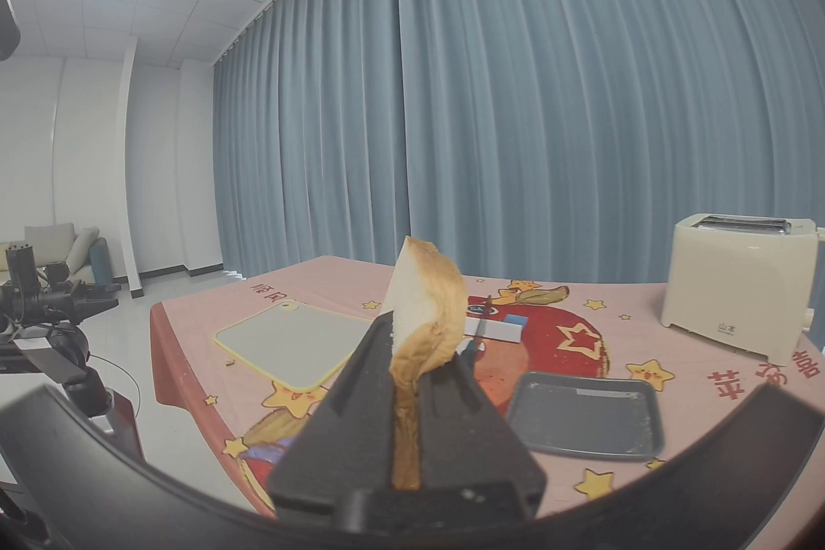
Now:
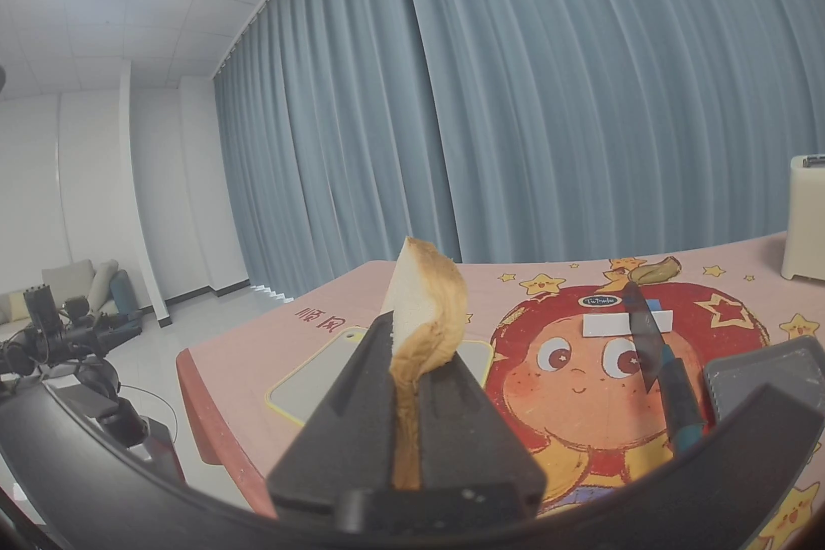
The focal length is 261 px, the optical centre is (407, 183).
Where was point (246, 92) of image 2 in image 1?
[243, 84]
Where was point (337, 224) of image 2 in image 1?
[309, 221]
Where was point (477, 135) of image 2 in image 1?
[439, 157]
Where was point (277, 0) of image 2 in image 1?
[282, 1]
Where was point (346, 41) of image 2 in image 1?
[338, 54]
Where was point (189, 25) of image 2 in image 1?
[198, 12]
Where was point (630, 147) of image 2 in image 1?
[573, 183]
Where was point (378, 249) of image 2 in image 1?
[343, 249]
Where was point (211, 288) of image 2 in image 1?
[185, 268]
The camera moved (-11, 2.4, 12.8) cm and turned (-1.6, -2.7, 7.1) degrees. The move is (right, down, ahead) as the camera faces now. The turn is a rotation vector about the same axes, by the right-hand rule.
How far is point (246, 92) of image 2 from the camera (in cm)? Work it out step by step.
Same point in image 1: (243, 84)
Lens distortion: too large to triangulate
Estimated depth: about 232.0 cm
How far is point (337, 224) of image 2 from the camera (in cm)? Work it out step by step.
Same point in image 1: (309, 221)
Lens distortion: small
With the camera's turn undone = (309, 221) rotated by (1.6, 2.7, -7.1) degrees = (328, 224)
Parallax in x = 328 - 337 = -9 px, too small to triangulate
Estimated depth: about 169.0 cm
